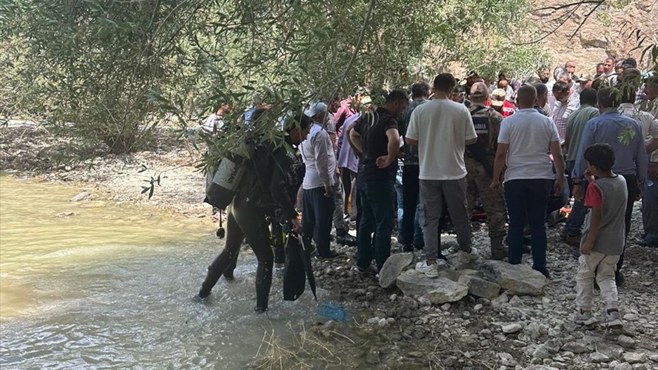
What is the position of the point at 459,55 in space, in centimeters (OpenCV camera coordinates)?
(236, -234, 1023)

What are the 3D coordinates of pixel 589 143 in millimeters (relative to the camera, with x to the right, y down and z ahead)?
(2567, -408, 5562)

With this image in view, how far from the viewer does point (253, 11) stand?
148 inches

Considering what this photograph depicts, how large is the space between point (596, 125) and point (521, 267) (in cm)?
158

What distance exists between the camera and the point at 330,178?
627 cm

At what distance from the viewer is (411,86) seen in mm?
6969

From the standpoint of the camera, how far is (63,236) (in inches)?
371

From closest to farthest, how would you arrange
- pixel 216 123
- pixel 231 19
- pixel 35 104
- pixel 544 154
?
pixel 216 123, pixel 231 19, pixel 35 104, pixel 544 154

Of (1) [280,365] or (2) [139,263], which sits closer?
(1) [280,365]

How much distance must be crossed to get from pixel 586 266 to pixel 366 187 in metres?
2.28

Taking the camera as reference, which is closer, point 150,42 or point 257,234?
point 150,42

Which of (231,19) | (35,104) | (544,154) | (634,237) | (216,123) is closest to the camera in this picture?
(216,123)

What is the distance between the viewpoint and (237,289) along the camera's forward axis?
645 centimetres

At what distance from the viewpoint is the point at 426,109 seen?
563 cm

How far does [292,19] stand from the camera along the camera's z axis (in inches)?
146

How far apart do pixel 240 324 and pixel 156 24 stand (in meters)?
3.10

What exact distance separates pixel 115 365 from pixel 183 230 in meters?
4.76

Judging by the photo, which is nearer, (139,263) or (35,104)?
(35,104)

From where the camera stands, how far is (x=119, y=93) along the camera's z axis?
4066mm

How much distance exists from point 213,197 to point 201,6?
189 centimetres

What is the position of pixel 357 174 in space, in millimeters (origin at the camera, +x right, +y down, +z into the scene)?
(324, -114, 6410)

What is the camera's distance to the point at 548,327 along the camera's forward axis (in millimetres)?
4812

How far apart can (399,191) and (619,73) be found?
9.31 feet
